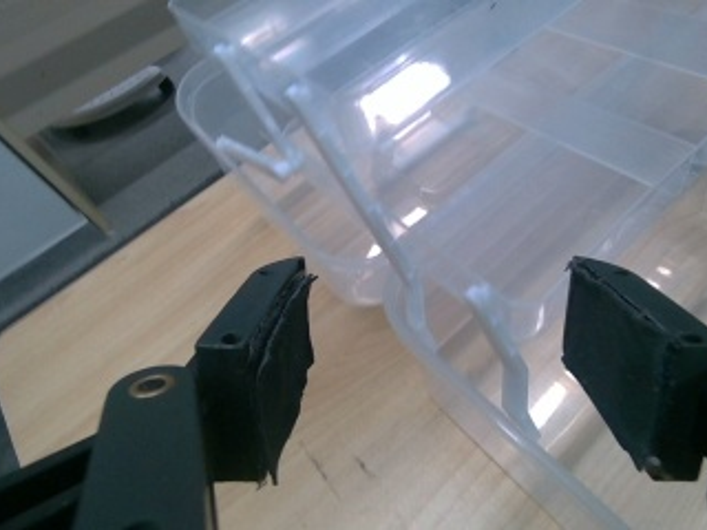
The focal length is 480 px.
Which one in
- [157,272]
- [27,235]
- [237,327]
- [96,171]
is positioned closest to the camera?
[237,327]

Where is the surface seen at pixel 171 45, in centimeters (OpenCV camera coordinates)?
(-46.4, -56.3, 125.2)

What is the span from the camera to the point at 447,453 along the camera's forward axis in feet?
0.887

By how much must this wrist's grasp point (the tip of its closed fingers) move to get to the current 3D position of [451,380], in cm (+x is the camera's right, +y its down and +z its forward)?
(2.3, 4.3, 8.8)

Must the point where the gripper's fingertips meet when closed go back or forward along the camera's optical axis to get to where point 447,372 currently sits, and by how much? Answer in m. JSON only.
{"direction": "forward", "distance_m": 0.090}

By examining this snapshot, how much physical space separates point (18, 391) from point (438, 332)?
316 millimetres

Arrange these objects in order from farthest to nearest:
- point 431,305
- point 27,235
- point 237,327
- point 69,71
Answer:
point 27,235
point 69,71
point 431,305
point 237,327

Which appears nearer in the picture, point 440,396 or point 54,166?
point 440,396

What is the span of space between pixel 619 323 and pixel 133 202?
60.40 inches

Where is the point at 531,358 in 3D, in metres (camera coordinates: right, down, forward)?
(0.110, 0.058, 0.288)

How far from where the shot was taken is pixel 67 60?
1.139 m

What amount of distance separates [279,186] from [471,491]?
298 mm

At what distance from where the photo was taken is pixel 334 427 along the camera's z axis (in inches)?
11.69

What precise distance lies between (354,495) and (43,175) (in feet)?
4.128

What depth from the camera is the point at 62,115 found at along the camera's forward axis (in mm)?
1190

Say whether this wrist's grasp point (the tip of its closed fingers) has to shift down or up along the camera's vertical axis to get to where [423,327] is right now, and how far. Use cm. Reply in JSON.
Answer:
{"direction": "down", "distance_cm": 2.2}

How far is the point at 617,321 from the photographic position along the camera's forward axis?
8.1 cm

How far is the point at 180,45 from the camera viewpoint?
1267 mm

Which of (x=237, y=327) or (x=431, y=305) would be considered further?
(x=431, y=305)

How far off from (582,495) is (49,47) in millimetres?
1322

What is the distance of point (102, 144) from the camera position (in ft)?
5.424

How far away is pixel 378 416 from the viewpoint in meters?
0.294

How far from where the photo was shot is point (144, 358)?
1.196ft

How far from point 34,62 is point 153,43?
263mm

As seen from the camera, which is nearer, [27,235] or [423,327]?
[423,327]

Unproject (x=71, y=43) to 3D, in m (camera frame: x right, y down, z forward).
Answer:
(-0.639, -0.506, 1.128)

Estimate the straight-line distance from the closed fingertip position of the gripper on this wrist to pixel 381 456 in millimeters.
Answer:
199
